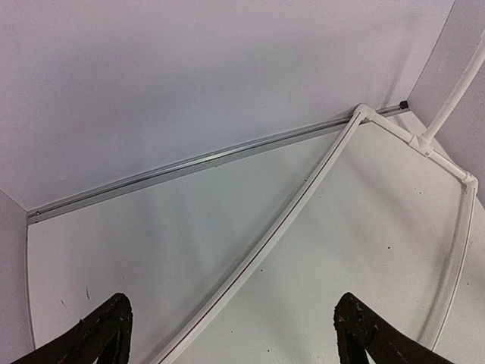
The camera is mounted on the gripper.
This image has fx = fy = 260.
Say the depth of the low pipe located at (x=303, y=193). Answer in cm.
about 49.7 cm
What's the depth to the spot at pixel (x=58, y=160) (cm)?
about 43.7 cm
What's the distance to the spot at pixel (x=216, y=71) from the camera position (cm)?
about 42.2 cm
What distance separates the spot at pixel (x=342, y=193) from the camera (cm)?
about 51.0 cm
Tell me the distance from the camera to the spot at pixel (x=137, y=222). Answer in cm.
about 47.9 cm
